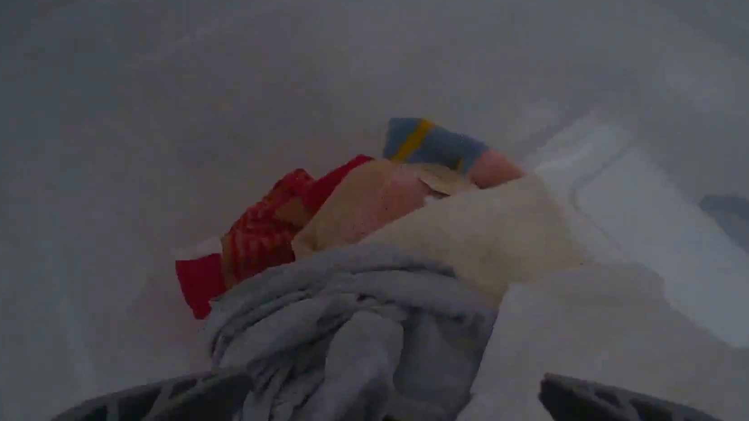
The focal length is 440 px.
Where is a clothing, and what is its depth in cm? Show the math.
Pixel: (256, 243)
Endpoints: (184, 299), (366, 156)
Size in pixels = sqrt((366 - 184)^2 + (299 - 156)^2) = 231 px
Real size ≈ 17.7 cm
Distance from the camera = focal length * real size / size in pixels = 440 * 17.7 / 231 = 33.7 cm
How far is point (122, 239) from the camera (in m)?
0.366
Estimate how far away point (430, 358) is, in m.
0.204
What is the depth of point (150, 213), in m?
0.379
